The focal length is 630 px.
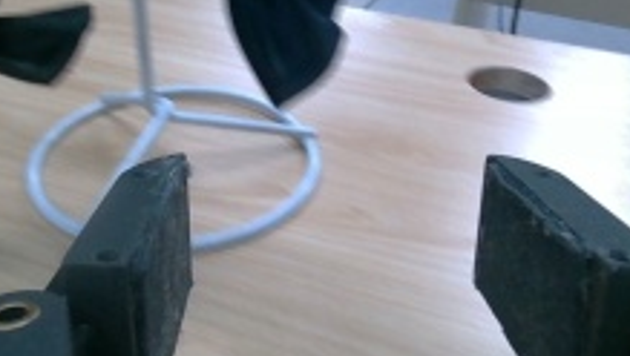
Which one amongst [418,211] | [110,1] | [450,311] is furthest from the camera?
[110,1]

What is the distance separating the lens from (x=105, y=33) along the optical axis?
422mm

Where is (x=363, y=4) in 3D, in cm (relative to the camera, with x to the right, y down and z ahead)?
(17.8, -64.6, 232.6)

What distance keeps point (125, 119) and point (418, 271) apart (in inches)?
6.96

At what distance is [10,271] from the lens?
233mm

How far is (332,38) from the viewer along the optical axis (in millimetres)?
197

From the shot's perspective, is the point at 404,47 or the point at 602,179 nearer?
the point at 602,179

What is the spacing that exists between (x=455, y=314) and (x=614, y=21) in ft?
4.500

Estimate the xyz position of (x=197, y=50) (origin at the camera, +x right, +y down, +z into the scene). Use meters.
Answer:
(-0.078, -0.084, 0.406)

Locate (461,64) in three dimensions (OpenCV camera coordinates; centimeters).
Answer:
(9.5, -7.4, 41.1)

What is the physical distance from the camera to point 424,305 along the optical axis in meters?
0.231

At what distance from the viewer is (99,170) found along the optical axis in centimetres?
29.1

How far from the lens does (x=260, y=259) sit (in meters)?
0.246

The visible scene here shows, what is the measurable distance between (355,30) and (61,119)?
216 millimetres

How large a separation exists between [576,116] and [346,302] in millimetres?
205

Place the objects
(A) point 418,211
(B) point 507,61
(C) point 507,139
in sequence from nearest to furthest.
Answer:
(A) point 418,211, (C) point 507,139, (B) point 507,61

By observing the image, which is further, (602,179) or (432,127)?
(432,127)

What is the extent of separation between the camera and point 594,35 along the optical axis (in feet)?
4.670

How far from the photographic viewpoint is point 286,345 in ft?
0.697

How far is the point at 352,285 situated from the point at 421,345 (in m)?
0.035

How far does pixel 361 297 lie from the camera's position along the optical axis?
233 millimetres

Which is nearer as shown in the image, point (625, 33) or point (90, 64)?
point (90, 64)

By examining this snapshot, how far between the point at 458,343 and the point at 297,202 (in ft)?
0.299
